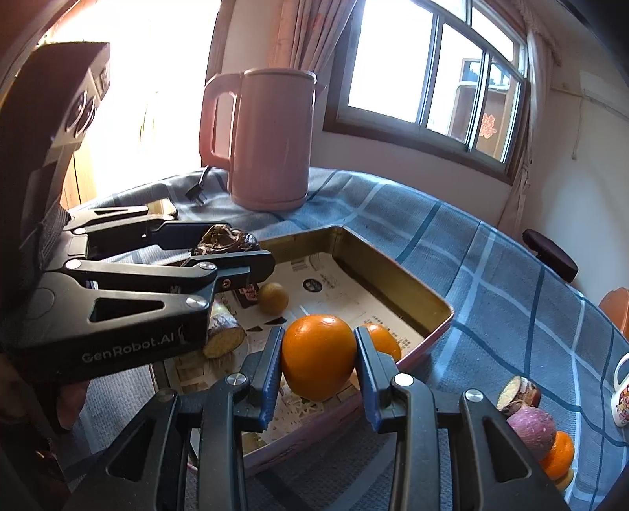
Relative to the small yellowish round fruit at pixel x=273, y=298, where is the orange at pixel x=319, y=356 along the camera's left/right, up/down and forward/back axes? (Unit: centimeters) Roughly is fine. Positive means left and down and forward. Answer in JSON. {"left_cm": -4, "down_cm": 1, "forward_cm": -10}
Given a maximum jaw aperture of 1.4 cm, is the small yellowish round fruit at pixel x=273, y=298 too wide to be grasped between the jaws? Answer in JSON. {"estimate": true}
